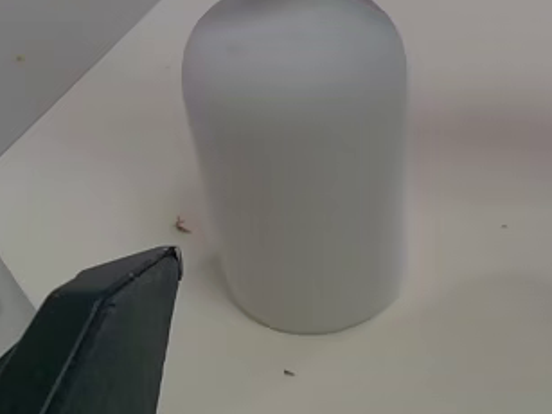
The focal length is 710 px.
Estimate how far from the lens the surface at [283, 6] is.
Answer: 20.9 cm
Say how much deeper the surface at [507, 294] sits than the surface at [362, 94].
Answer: 4.8 cm
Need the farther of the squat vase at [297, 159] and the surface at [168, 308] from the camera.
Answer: the squat vase at [297, 159]
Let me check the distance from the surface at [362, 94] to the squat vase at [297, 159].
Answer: 2.9 cm
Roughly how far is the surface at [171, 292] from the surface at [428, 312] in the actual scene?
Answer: 18.3 cm
